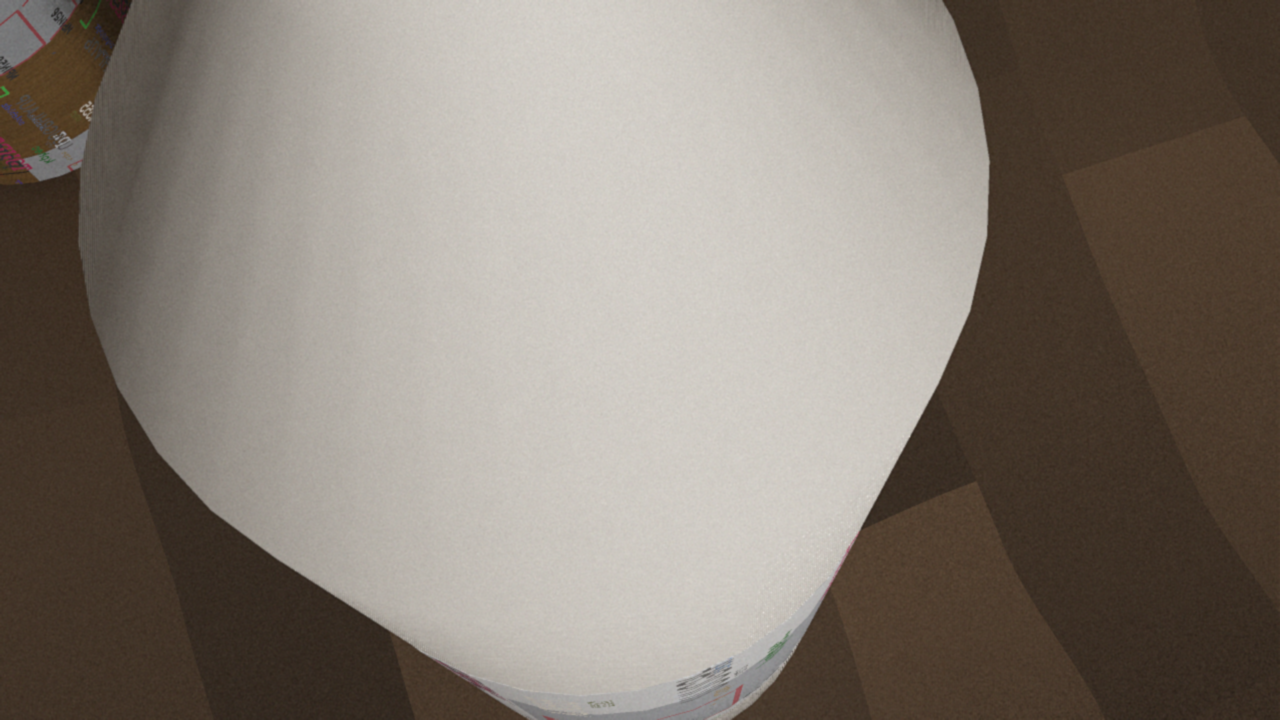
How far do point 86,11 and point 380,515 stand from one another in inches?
10.69

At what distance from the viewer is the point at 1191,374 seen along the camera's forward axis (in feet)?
1.256

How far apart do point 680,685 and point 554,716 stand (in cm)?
5.0

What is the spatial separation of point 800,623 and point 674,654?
71mm

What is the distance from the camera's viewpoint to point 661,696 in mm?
232

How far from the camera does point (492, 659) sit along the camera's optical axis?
0.574ft

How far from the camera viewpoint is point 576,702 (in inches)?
8.94

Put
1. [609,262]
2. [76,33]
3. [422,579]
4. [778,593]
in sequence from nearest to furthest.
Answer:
[609,262] → [422,579] → [778,593] → [76,33]

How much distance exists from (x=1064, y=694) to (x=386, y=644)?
0.518 ft

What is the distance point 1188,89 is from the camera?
1.326 feet

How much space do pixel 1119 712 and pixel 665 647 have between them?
220mm

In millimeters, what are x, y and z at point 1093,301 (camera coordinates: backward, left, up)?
(-389, -112, 14)

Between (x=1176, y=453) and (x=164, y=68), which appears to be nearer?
(x=164, y=68)

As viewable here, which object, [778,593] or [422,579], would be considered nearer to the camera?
[422,579]

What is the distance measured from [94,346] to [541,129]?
321mm

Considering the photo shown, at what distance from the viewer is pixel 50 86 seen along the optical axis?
36.8cm

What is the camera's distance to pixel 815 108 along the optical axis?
118 mm

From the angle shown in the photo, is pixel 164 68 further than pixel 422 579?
No

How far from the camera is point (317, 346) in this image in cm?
11.9

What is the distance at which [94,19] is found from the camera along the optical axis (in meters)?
0.368

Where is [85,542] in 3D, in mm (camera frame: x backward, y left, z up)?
(-381, 134, -44)

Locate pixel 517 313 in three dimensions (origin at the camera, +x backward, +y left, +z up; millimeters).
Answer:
(-113, 9, 3)

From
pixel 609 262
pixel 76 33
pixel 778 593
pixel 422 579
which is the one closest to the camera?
pixel 609 262
